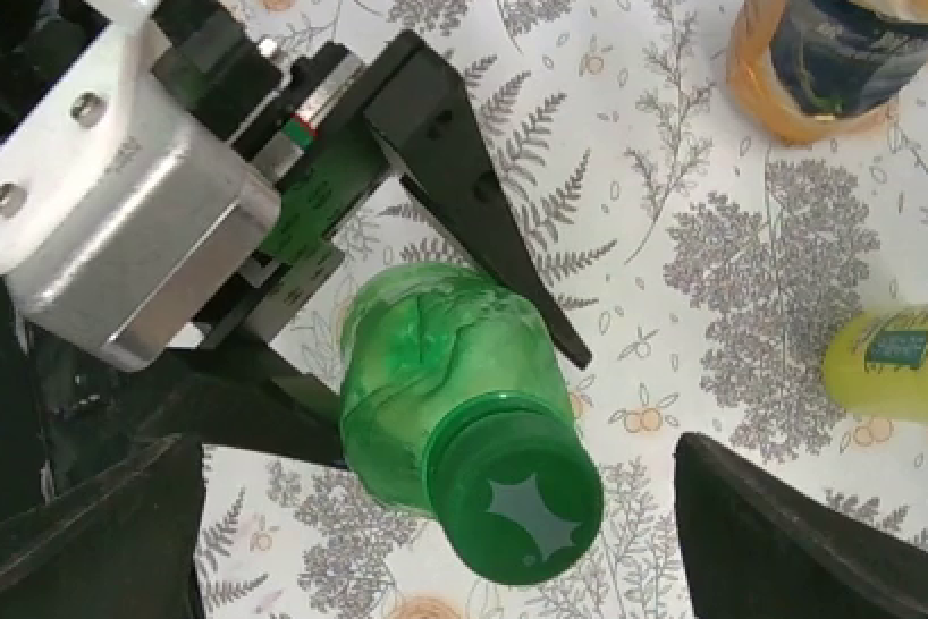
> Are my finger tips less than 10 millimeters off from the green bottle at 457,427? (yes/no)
no
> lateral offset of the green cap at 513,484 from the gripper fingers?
0.5 inches to the right
